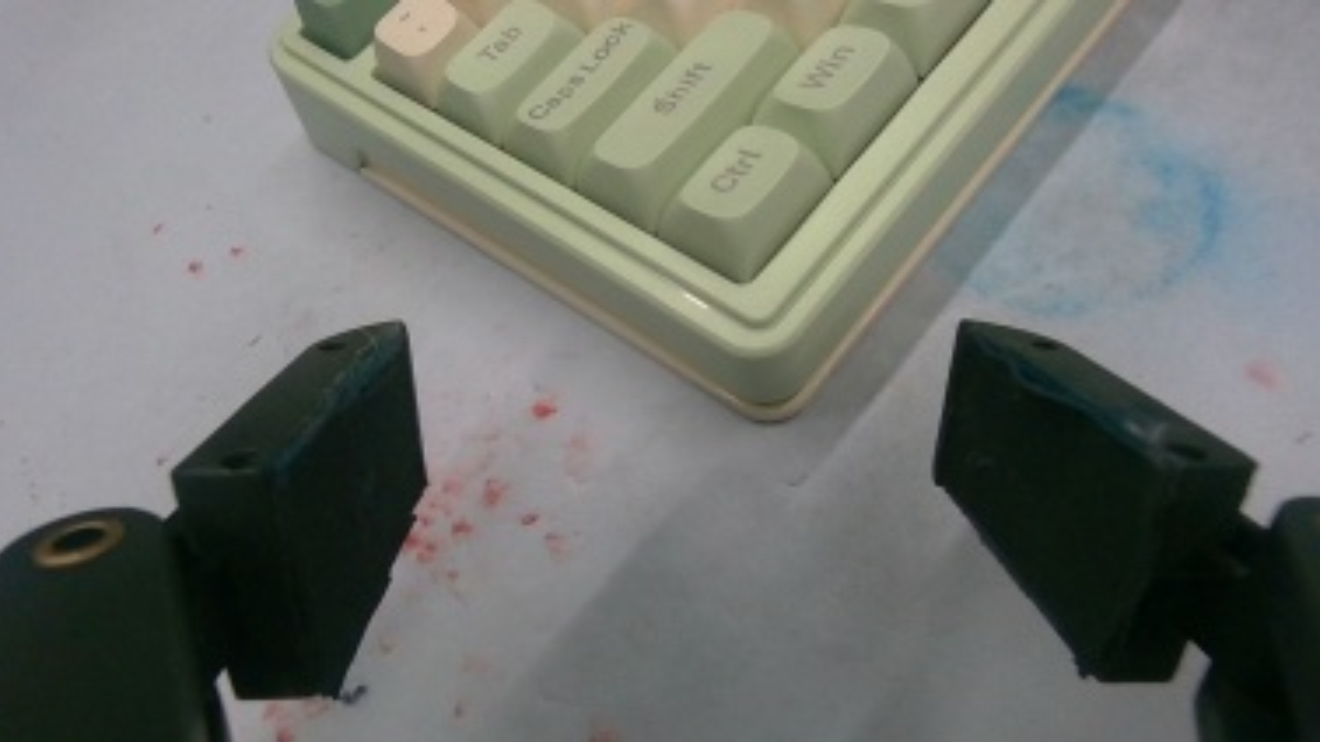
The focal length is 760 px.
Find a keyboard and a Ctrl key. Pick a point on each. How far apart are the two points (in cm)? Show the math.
Keyboard: pixel (709, 159), depth ≈ 11.8 cm
Ctrl key: pixel (747, 201), depth ≈ 11.1 cm
Gap across the image ≈ 1.0 cm
Depth gap = 11.8 - 11.1 = 0.7 cm
Straight-line distance = √(gap across the image² + depth gap²) = √(1.0² + 0.7²) = 1.2 cm
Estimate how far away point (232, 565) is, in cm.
7.3
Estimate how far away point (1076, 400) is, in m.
0.080
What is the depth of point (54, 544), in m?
0.071
